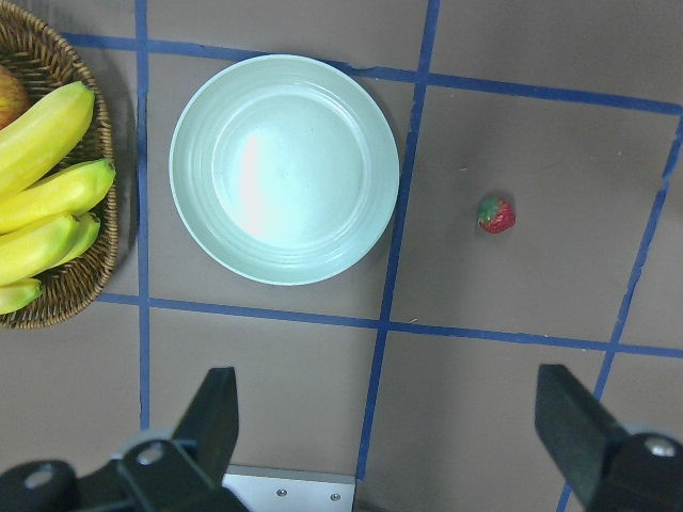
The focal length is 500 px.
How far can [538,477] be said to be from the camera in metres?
0.57

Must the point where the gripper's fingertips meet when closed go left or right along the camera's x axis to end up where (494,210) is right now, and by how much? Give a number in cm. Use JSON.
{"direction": "right", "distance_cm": 11.6}

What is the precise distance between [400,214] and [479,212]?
0.234 feet

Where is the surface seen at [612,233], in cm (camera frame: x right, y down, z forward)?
(24.8, -2.1, 47.2)

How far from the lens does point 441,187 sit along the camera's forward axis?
0.46 meters

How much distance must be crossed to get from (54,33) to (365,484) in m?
0.53

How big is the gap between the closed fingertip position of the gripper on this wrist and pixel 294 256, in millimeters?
314

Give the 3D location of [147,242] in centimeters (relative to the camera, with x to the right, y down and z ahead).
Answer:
(-19.1, -1.2, 47.2)

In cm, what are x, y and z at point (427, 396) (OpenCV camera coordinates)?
(8.2, 15.0, 52.9)

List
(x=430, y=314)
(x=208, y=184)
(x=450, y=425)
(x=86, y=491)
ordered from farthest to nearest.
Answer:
(x=450, y=425) > (x=430, y=314) > (x=208, y=184) > (x=86, y=491)

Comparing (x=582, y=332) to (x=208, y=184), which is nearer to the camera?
(x=208, y=184)

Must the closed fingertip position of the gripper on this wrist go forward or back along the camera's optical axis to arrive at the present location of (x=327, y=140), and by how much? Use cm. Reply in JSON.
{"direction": "forward", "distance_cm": 27.8}

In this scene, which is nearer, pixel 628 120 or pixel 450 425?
pixel 628 120

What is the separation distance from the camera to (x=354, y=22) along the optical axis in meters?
0.41

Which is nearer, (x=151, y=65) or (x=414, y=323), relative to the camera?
(x=151, y=65)

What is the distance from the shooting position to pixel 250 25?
41.2cm

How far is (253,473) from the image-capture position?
55.2 cm

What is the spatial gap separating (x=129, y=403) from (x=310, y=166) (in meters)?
0.32

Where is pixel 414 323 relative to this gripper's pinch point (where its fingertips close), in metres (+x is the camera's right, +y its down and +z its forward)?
(0.053, 0.030, 0.342)

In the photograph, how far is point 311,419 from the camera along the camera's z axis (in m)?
0.54

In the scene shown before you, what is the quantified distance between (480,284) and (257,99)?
10.59 inches

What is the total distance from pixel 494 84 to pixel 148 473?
16.38 inches

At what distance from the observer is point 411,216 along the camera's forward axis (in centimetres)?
46.5

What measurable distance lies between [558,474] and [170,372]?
1.458 ft

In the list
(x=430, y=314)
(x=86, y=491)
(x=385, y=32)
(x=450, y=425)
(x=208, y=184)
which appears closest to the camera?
(x=86, y=491)

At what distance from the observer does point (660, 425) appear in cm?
54.5

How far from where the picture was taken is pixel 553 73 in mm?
425
